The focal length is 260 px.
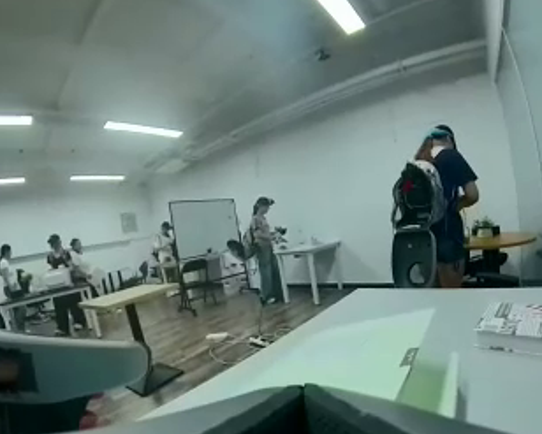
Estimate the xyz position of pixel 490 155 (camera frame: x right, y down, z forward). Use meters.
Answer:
(2.462, -0.793, 2.471)

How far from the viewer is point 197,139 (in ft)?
17.622

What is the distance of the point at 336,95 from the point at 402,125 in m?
0.948

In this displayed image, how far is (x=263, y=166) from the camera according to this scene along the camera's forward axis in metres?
4.695

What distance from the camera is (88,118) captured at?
4.140 meters

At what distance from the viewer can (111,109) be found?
4.233 m

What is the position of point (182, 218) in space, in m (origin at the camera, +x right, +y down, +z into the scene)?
(-1.349, 0.010, 4.016)

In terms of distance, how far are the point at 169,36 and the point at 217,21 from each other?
61.7cm

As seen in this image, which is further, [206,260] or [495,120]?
[206,260]

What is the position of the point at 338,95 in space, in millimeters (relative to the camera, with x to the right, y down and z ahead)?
(877, -1659, 3433)

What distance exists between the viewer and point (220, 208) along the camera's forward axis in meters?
4.506

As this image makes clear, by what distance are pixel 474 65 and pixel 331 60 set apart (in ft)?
6.280

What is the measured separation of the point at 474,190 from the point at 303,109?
2.938 meters

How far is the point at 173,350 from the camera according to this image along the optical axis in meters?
2.411

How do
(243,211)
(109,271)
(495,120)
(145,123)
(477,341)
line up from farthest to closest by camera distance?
(109,271) → (243,211) → (145,123) → (495,120) → (477,341)

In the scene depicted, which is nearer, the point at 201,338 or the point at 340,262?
the point at 201,338

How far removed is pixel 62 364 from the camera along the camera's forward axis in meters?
0.105

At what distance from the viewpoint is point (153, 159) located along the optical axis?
5539 millimetres

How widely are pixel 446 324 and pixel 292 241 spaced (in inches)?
150.17

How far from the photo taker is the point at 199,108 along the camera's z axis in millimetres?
4867

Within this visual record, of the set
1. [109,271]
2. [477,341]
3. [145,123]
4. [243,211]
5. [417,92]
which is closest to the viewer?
[477,341]

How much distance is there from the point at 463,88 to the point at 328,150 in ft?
6.552

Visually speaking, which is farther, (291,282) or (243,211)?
(243,211)
